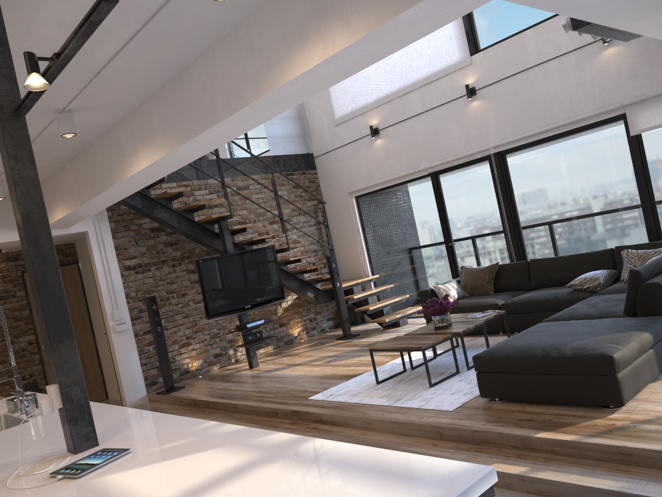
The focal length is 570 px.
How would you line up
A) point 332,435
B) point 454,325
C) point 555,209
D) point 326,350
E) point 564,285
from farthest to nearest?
point 326,350
point 555,209
point 564,285
point 454,325
point 332,435

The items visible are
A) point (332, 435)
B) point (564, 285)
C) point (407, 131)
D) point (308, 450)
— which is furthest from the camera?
point (407, 131)

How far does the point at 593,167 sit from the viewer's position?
21.2 ft

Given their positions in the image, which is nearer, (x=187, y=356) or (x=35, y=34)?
(x=35, y=34)

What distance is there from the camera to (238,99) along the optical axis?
339 cm

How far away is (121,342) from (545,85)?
19.6 feet

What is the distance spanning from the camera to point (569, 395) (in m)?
3.59

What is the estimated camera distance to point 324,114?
30.7ft

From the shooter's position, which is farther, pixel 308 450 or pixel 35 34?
pixel 35 34

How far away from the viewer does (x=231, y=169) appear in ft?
24.4

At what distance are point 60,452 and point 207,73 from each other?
2.32 meters

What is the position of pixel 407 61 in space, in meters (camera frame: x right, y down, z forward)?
(1.06, -2.72, 7.96)

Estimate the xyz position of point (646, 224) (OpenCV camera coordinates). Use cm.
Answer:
(338, -35, 615)

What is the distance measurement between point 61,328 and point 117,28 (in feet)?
5.30

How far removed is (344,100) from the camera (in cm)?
895

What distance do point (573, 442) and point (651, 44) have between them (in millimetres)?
4528

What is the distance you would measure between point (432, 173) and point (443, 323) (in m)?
3.28

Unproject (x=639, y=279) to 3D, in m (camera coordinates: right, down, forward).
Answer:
(2.23, 0.16, 4.16)

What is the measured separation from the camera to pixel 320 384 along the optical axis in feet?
18.8

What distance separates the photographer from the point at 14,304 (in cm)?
801

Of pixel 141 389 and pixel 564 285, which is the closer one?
pixel 564 285

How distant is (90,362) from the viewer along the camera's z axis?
8.56 m

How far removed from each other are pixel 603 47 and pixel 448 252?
318 centimetres
